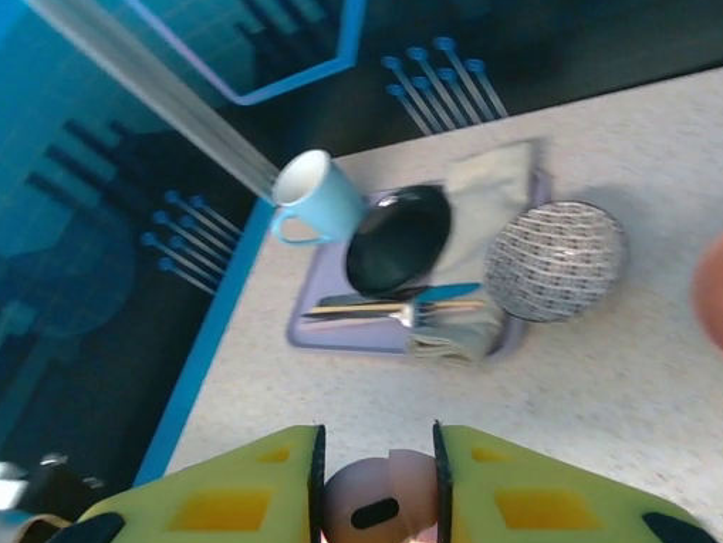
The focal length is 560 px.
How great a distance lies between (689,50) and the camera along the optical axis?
0.526m

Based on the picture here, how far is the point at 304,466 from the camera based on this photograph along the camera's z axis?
0.075 meters

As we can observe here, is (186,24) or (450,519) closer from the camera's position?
(450,519)

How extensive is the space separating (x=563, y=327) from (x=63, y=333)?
0.590 meters

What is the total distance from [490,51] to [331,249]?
309mm

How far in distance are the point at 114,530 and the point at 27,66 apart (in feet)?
2.578

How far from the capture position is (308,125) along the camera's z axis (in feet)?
2.657

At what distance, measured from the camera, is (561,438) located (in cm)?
44.2

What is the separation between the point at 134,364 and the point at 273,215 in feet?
1.028

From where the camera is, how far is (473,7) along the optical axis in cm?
55.9

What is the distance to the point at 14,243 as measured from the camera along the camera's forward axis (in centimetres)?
66.4

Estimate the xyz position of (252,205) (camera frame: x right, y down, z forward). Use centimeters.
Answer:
(-18.4, -11.2, 94.0)

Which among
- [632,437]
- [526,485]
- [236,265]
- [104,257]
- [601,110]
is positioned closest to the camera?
[526,485]

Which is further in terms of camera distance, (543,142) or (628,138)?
(543,142)

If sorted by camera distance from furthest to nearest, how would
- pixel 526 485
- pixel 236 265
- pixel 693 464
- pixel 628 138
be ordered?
pixel 236 265, pixel 628 138, pixel 693 464, pixel 526 485

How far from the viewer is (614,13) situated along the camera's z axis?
0.516 metres

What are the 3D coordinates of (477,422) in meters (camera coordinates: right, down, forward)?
(0.103, 0.133, 0.493)

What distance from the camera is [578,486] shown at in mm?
68

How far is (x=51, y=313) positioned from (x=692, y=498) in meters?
0.691

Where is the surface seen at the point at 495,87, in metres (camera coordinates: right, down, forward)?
(0.156, -0.216, 0.639)

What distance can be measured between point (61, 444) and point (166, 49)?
53.2cm

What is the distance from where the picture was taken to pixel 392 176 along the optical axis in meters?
0.746

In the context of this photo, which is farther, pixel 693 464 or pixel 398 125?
pixel 398 125
